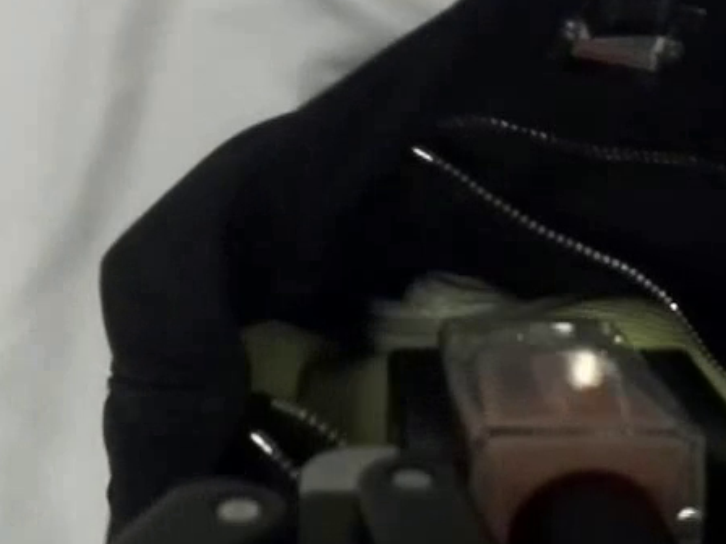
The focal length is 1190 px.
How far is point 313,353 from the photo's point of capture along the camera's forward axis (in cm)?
32.6

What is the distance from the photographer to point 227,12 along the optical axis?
0.335 m

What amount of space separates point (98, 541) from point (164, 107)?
153mm

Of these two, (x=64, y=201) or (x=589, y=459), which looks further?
(x=64, y=201)

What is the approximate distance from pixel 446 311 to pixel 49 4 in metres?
0.157

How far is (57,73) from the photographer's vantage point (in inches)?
14.02

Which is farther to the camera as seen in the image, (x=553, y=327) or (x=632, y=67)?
(x=632, y=67)

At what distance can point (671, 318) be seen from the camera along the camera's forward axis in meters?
0.261

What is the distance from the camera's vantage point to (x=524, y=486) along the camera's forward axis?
0.141 m

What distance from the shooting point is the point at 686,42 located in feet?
0.750

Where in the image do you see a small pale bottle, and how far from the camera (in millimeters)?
(574, 407), 149 millimeters

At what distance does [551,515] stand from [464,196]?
13.2cm

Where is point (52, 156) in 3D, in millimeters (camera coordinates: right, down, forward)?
(-96, -36, 365)

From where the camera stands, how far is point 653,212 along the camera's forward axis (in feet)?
0.843

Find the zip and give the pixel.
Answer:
[582, 250]

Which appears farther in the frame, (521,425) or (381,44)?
(381,44)

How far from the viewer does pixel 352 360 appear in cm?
32.1

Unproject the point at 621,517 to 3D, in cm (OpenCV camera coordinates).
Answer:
(2.9, 2.7, 13.3)

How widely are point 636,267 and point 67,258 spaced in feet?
0.626
